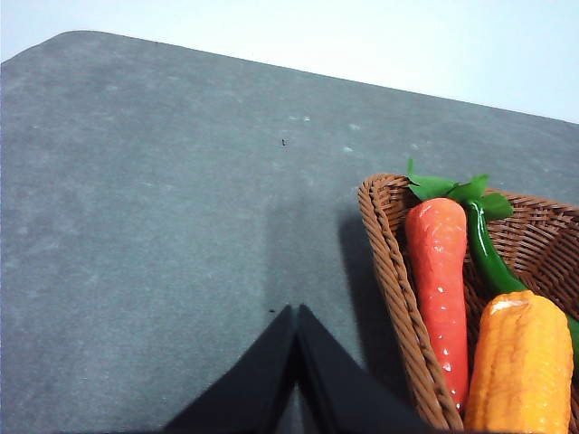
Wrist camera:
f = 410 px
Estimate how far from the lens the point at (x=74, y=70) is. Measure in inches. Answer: 20.5 in.
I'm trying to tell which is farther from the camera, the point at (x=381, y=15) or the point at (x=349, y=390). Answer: The point at (x=381, y=15).
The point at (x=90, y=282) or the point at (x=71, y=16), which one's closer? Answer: The point at (x=90, y=282).
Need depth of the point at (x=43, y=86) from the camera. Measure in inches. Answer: 18.5 in.
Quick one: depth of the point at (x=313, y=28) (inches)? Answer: 26.4 in.
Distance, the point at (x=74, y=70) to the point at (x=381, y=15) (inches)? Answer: 18.0 in.
